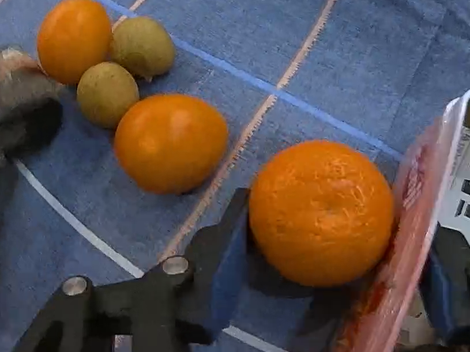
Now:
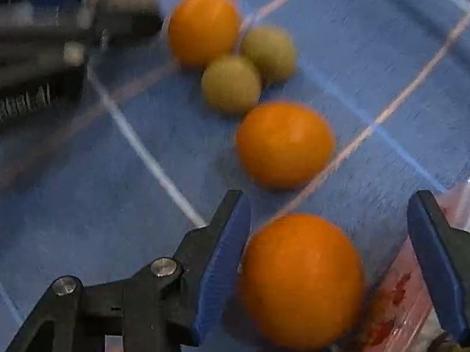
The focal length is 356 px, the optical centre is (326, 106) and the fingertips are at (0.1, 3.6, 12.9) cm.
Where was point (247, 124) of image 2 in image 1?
[119, 132]
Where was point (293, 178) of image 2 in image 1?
[189, 177]
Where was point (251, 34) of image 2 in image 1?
[118, 32]
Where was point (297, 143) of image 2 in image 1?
[179, 138]
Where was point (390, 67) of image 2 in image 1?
[283, 22]
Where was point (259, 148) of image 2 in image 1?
[138, 155]
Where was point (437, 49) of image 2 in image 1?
out of view
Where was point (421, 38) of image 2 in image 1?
out of view
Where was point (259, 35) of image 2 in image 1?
[124, 30]
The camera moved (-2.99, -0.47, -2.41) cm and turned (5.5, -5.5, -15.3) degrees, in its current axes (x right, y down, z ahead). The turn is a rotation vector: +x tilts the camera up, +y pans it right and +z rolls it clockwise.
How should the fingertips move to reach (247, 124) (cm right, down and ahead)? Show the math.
In image 1: (119, 132)
Lens distortion: too large to triangulate
Depth by eye ~ 13.5 cm
Right of the camera = (x - centre x) * depth / focal length = (247 - 326) * 13.5 / 356 = -3.0 cm
Down from the camera = (y - centre y) * depth / focal length = (124 - 106) * 13.5 / 356 = 0.7 cm
From the fingertips = (right, down, depth) - fingertips = (-3.0, 0.7, 13.5) - (0.1, 3.6, 12.9) = (-3.1, -2.9, 0.6) cm
Is that point where the fingertips would close? no
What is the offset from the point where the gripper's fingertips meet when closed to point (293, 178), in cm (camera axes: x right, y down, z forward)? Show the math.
In image 1: (189, 177)
Lens distortion: too large to triangulate
Depth by eye ~ 13.2 cm
Right of the camera = (x - centre x) * depth / focal length = (293 - 326) * 13.2 / 356 = -1.2 cm
Down from the camera = (y - centre y) * depth / focal length = (178 - 106) * 13.2 / 356 = 2.7 cm
From the fingertips = (right, down, depth) - fingertips = (-1.2, 2.7, 13.2) - (0.1, 3.6, 12.9) = (-1.3, -0.9, 0.3) cm
Is that point where the fingertips would close? maybe
